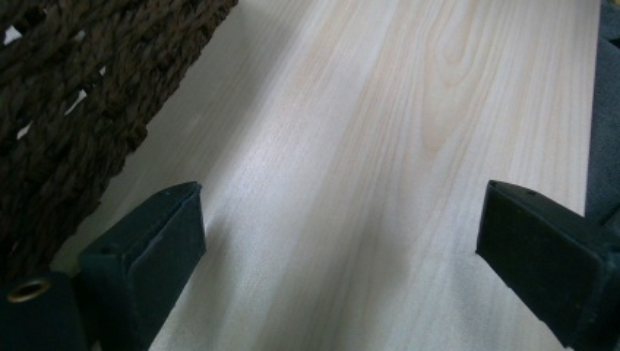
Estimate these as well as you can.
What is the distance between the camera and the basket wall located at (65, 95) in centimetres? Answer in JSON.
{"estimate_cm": 8.5}
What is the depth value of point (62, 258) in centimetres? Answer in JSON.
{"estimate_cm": 9.0}
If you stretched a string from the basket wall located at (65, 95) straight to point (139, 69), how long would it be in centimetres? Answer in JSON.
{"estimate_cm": 2.7}
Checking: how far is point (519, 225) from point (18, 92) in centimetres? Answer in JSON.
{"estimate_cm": 12.5}
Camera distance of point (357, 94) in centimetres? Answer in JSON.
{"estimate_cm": 14.0}
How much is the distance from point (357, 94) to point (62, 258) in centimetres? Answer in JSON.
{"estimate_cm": 12.0}
